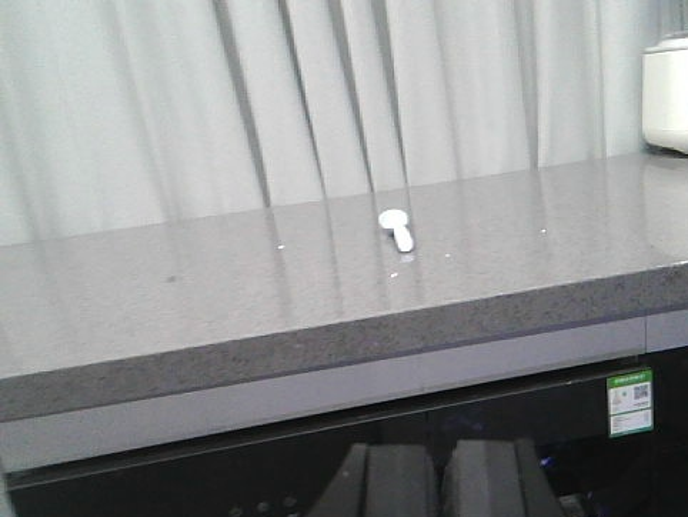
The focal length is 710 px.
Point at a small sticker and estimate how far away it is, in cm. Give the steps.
Location: (630, 389)
Endpoints: (609, 404), (652, 401)
Apparent size = sqrt((652 - 609)**2 + (404 - 401)**2) = 43 px
Actual size ~ 4.4 cm
Distance = focal length * actual size / apparent size = 710 * 4.4 / 43 = 72.7 cm
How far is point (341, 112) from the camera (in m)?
1.19
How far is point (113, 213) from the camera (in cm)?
121.4
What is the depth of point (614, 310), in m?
0.66
